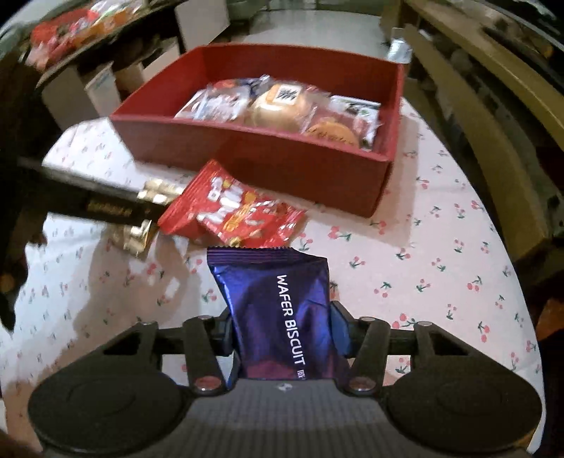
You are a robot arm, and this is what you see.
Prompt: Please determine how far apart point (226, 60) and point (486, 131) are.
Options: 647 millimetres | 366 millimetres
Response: 366 millimetres

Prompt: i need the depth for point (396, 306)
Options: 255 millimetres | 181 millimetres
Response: 181 millimetres

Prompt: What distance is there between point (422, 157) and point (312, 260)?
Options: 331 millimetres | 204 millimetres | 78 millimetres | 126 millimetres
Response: 204 millimetres

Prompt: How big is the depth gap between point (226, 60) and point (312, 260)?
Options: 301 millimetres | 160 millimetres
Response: 160 millimetres

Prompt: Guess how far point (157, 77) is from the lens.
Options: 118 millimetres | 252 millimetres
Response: 252 millimetres

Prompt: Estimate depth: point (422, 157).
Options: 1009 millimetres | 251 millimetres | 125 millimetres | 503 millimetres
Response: 251 millimetres

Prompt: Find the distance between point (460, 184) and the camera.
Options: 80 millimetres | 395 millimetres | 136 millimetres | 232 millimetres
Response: 232 millimetres

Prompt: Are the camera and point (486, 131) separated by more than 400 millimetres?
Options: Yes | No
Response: No

